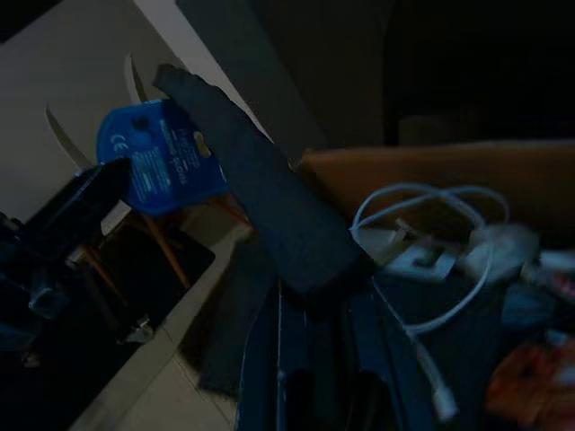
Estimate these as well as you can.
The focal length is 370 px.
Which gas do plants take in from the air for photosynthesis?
Carbon dioxide
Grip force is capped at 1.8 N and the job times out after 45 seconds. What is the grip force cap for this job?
1.8 N
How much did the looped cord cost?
I can't tell the cord's price from a photo.
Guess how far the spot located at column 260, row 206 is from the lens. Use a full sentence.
The depth of the spot located at column 260, row 206 is 102 millimeters.
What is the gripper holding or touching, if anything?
A long, dark, tapered object
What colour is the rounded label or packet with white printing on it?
Blue
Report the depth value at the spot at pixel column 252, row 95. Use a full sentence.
Looking through the camera, the spot at pixel column 252, row 95 is about 686 millimeters away.
